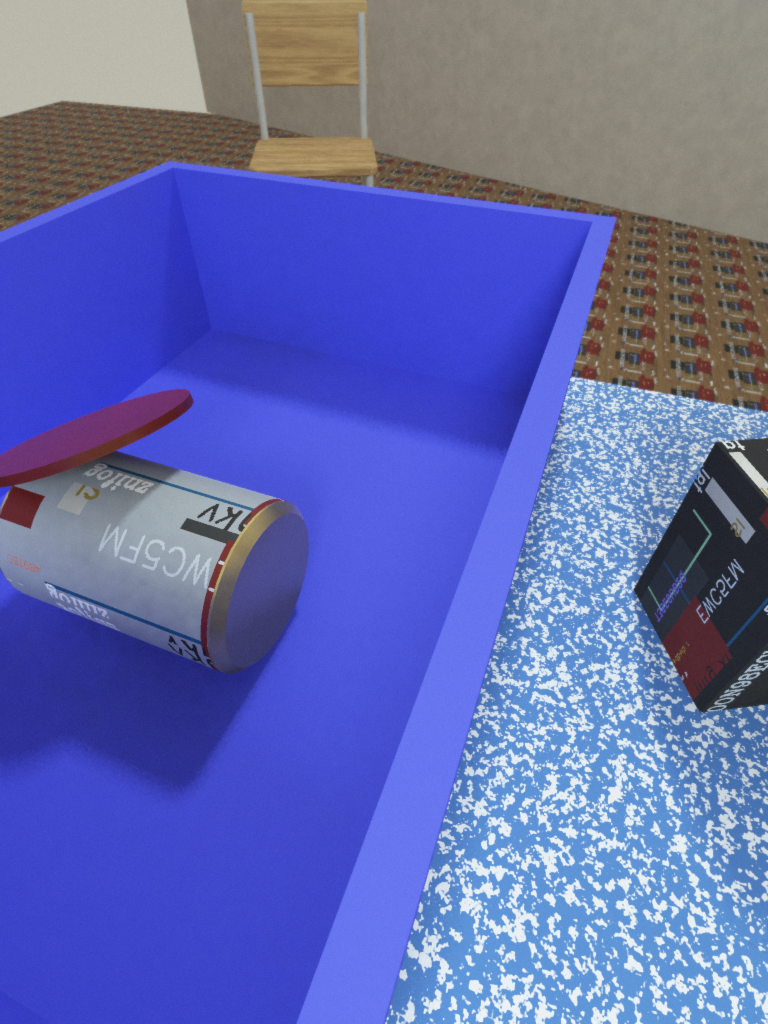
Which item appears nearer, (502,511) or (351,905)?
(351,905)

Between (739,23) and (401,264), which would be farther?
(739,23)

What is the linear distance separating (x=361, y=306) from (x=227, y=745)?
298mm

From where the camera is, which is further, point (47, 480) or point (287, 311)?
point (287, 311)

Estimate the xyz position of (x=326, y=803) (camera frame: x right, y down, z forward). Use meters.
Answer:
(-0.022, 0.109, 0.206)

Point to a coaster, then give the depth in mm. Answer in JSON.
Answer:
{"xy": [91, 436], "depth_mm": 213}

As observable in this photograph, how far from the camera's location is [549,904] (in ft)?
0.61

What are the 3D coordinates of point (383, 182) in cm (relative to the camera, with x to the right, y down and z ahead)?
(-0.3, -194.5, 324.4)

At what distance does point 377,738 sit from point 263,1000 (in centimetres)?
8.6

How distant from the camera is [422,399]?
0.39m

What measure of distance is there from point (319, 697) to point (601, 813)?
118 millimetres

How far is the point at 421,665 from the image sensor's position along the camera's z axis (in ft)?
0.80

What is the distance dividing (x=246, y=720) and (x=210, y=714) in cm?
1.6

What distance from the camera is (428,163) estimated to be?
3.51 m

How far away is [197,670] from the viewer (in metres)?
0.24

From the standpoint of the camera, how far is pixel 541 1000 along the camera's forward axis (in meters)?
0.17

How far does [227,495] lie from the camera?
21.8 cm

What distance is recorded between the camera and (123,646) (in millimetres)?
251
